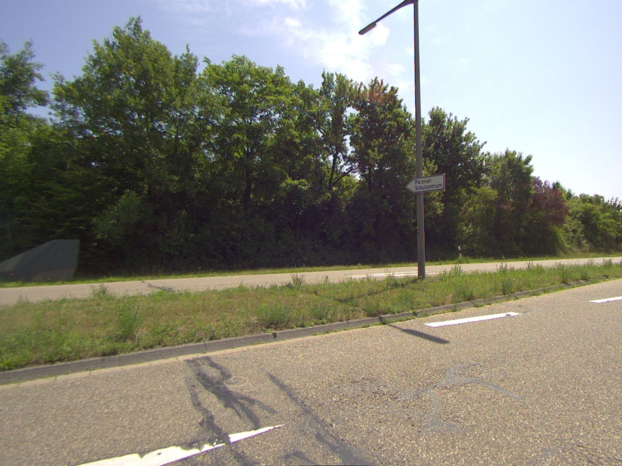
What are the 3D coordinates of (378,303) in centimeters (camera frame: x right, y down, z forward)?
(126, 126, 707)

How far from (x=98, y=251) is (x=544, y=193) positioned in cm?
3967

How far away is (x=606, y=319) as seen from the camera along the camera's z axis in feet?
21.3

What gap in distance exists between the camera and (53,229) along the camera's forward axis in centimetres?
1926

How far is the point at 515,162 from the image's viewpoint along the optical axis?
37216mm

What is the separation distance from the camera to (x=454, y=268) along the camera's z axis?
1342cm

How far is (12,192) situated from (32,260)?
6.11 metres

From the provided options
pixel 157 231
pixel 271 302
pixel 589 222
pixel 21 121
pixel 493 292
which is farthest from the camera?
pixel 589 222

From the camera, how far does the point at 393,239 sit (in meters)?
28.5

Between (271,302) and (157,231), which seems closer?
(271,302)

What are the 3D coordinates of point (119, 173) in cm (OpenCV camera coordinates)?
(-1233, -370, 2567)

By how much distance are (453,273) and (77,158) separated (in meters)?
20.5

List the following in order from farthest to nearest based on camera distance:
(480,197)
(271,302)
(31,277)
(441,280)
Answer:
(480,197), (31,277), (441,280), (271,302)

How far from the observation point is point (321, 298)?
26.2 ft

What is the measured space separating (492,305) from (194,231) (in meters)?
18.2

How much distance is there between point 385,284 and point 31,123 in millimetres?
21160

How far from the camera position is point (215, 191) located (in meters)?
24.8

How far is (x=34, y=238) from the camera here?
60.8ft

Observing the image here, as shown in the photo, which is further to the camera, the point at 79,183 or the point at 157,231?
the point at 157,231

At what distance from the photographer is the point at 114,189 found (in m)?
23.5

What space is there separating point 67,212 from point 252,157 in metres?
10.1

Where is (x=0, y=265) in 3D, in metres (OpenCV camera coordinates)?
(-11.29, 1.16, 14.74)

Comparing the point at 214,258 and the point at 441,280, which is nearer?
the point at 441,280
